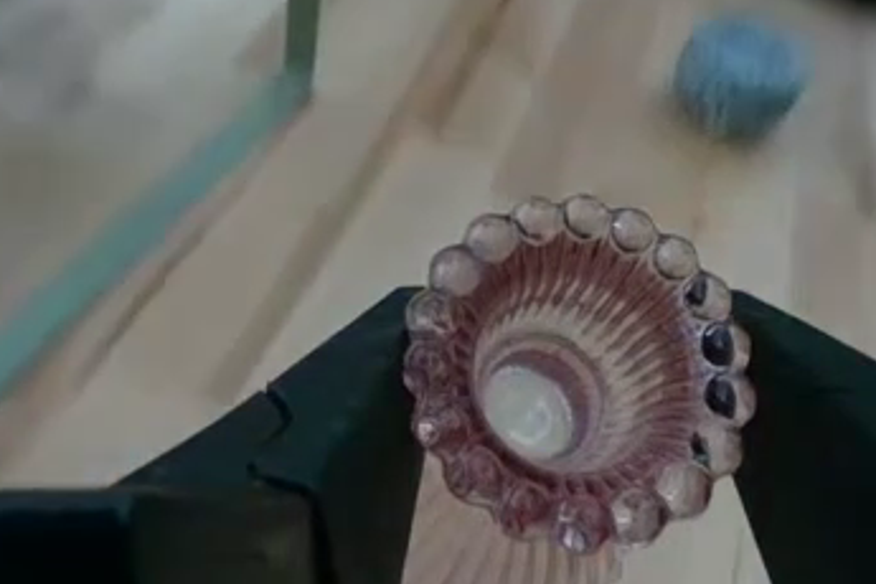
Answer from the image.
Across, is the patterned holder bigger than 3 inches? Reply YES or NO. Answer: NO
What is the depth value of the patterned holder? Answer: Approx. 3.9 inches
